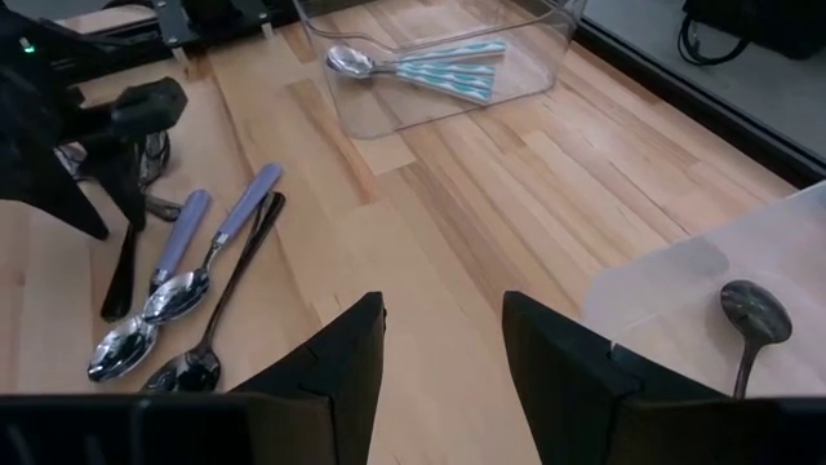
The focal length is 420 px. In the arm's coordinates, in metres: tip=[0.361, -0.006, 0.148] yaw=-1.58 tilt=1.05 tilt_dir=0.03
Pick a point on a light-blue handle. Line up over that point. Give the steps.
Light-blue handle: pixel (199, 199)
Where the gripper would land: (446, 449)
Error right in the image ≈ -0.198 m
Error up in the image ≈ 0.189 m
Image right, in the arm's axes = (cos(yaw), sin(yaw)) = (cos(-1.58), sin(-1.58)) = (-0.009, -1.000)
Image up, in the arm's axes = (-sin(yaw), cos(yaw)) = (1.000, -0.009)
Move = error right · image right + error up · image up = -0.198 · (-0.009, -1.000) + 0.189 · (1.000, -0.009) = (0.191, 0.196) m
New position = tip + move = (0.361, -0.006) + (0.191, 0.196) = (0.552, 0.190) m
Distance to move = √(0.191² + 0.196²) = 0.274 m
Already lined up (within 0.02 m)? 0.274 ≥ 0.02, so no
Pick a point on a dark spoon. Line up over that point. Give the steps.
Dark spoon: pixel (753, 308)
Where the gripper would land: (446, 449)
Error right in the image ≈ 0.198 m
Error up in the image ≈ 0.077 m
Image right, in the arm's axes = (cos(yaw), sin(yaw)) = (cos(-1.58), sin(-1.58)) = (-0.009, -1.000)
Image up, in the arm's axes = (-sin(yaw), cos(yaw)) = (1.000, -0.009)
Move = error right · image right + error up · image up = 0.198 · (-0.009, -1.000) + 0.077 · (1.000, -0.009) = (0.075, -0.199) m
New position = tip + move = (0.361, -0.006) + (0.075, -0.199) = (0.436, -0.205) m
Distance to move = √(0.075² + (-0.199)²) = 0.213 m
Already lined up (within 0.02 m)? 0.213 ≥ 0.02, so no
